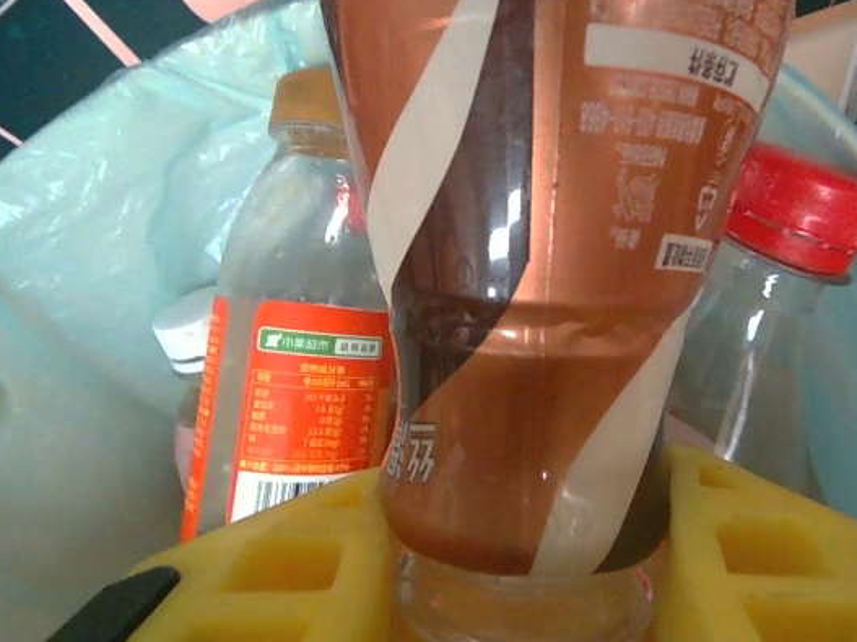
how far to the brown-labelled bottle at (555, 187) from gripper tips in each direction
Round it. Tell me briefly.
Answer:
Should be 0.00 m right, 0.05 m up and 0.01 m back.
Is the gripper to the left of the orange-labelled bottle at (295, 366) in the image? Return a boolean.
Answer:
False
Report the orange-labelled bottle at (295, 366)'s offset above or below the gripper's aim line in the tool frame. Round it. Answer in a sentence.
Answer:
The gripper's vertical error to the orange-labelled bottle at (295, 366), expressed in its own frame, is 0.04 m down.
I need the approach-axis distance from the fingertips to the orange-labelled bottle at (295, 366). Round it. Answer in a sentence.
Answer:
That'd be 0.08 m.
